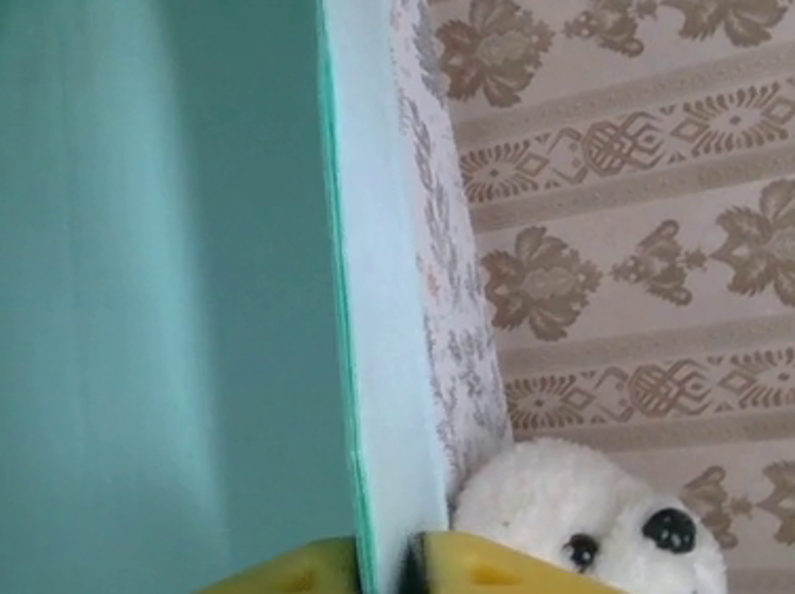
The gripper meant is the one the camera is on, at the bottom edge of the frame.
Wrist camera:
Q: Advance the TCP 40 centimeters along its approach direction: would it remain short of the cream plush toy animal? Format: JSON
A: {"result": false}
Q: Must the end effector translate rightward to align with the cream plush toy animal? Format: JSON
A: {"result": true}
